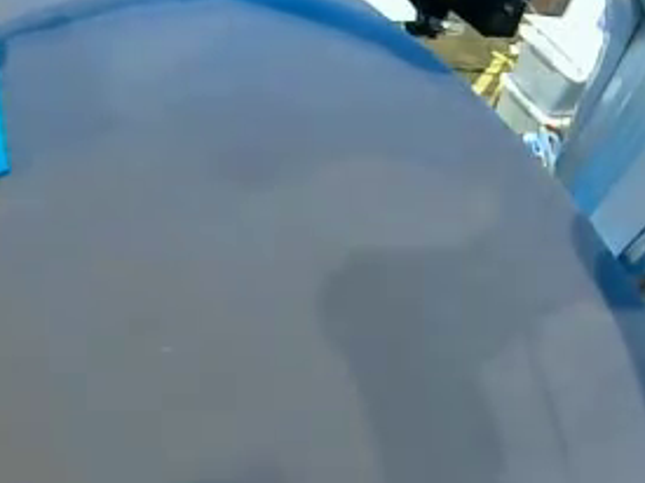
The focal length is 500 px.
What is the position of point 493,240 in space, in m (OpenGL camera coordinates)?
(0.192, 0.008, -0.536)

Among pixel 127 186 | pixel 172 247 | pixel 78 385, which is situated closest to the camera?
pixel 78 385

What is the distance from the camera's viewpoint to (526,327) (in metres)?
0.476

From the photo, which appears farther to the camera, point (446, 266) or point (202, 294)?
point (446, 266)

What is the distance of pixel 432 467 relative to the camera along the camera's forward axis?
0.374 m

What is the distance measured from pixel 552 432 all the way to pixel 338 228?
291 millimetres

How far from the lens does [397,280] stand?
48.0 cm

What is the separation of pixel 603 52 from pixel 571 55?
3.002 ft

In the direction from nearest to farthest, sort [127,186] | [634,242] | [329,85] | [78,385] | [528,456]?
[78,385]
[528,456]
[127,186]
[329,85]
[634,242]

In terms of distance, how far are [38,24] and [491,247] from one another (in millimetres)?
791

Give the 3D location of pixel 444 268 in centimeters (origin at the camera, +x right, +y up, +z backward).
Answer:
(12.5, -2.4, -49.9)

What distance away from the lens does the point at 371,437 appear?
1.254 feet

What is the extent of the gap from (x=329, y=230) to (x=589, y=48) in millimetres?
1721

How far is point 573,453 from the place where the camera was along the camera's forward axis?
40.2 centimetres

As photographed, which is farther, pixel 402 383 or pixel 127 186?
pixel 127 186

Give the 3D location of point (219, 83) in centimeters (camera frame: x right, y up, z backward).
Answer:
(-12.8, 21.5, -63.0)

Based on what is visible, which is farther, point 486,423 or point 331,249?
point 331,249

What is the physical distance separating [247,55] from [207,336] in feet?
1.463

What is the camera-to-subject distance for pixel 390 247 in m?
0.503

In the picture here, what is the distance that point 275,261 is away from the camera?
469mm

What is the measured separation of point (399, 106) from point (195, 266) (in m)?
0.365

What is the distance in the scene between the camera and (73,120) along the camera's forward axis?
1.831ft

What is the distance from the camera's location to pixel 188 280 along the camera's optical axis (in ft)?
1.450
